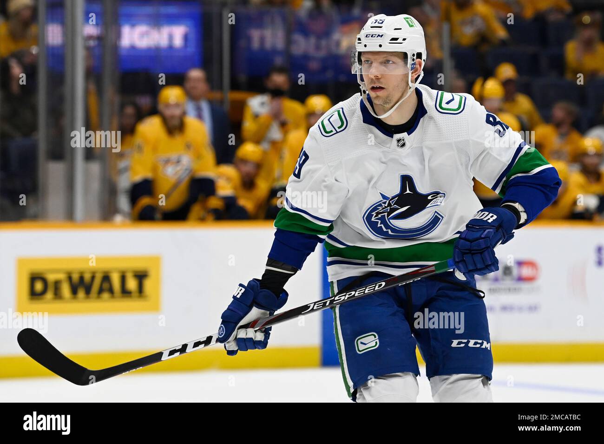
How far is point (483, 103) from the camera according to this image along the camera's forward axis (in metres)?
11.7

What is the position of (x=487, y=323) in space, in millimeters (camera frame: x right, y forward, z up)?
(499, 5437, -274)

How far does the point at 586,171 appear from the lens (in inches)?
499

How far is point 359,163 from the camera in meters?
5.41

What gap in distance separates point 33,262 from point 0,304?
323mm

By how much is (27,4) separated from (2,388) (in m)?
2.59

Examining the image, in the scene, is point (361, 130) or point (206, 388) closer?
point (361, 130)

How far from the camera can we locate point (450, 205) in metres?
5.52

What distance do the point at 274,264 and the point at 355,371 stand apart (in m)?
0.48

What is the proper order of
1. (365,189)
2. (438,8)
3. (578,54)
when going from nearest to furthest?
(365,189), (438,8), (578,54)

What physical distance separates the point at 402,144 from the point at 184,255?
5.57 meters

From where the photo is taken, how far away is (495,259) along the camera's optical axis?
5207mm

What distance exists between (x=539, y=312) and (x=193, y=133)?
2.22 m

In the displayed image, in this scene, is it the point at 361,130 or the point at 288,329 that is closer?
the point at 361,130

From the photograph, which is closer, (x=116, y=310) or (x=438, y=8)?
(x=116, y=310)

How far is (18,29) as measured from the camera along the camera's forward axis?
1163 cm

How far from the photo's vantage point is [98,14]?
1140cm

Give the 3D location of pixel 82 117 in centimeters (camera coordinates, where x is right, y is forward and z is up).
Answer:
(-121, 1116, 58)

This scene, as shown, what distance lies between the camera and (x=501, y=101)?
41.5ft

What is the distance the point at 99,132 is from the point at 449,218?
596cm

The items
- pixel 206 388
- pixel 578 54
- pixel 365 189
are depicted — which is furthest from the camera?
pixel 578 54

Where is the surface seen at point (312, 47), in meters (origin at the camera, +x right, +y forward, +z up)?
(0.07, 12.95, 1.12)

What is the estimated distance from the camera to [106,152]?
447 inches
